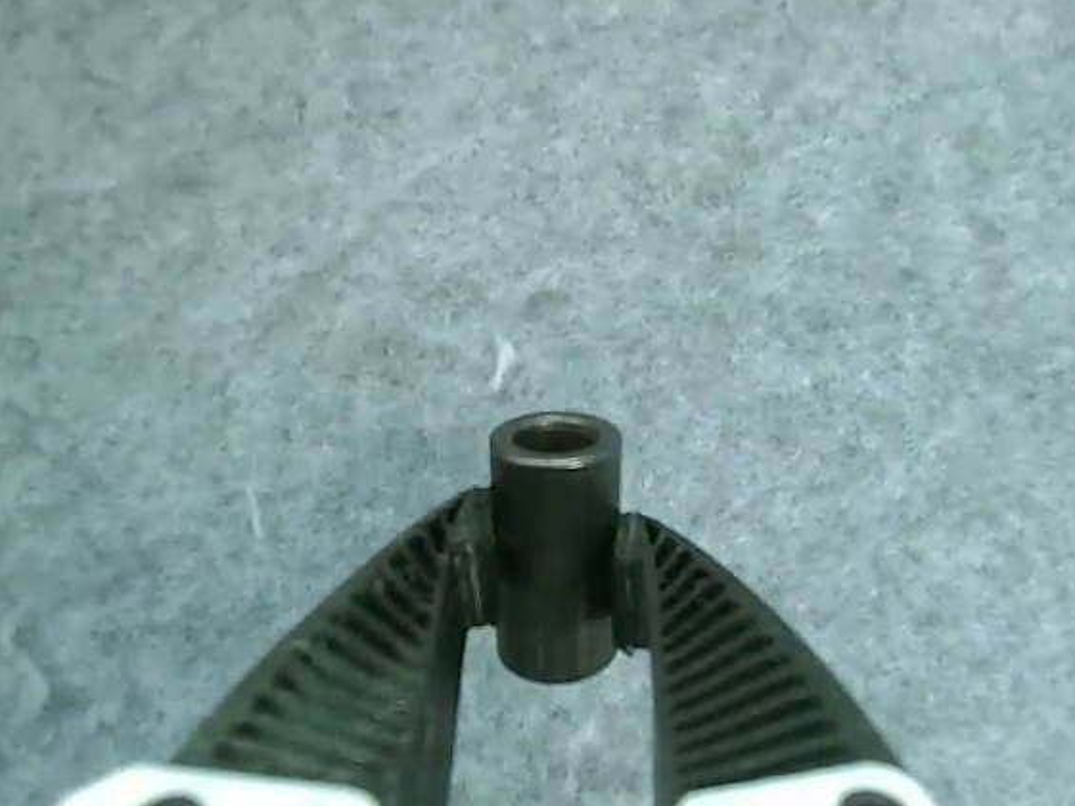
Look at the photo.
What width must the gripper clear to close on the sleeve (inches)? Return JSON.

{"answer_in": 0.6}

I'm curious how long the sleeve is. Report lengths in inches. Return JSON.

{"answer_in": 1.5}

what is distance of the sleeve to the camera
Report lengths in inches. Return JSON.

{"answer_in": 4.5}

